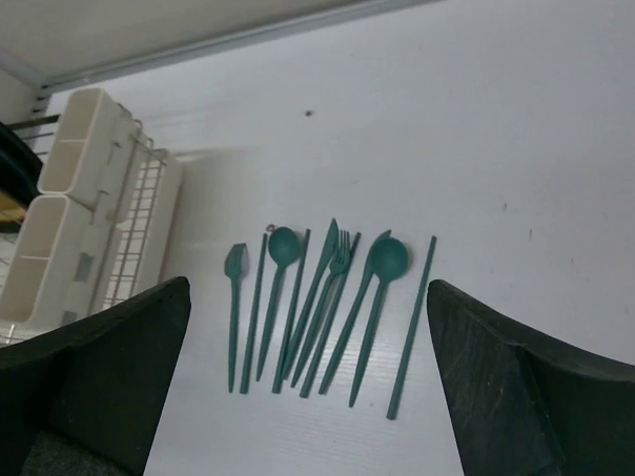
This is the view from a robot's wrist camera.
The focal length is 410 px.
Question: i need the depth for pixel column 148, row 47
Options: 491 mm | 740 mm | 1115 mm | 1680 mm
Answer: 740 mm

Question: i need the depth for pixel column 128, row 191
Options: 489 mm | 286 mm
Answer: 489 mm

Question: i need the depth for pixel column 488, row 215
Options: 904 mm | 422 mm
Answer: 422 mm

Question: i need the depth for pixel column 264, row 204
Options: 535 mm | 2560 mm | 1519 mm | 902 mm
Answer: 535 mm

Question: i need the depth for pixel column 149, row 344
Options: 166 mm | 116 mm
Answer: 116 mm

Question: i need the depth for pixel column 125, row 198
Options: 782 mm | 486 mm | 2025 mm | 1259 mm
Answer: 486 mm

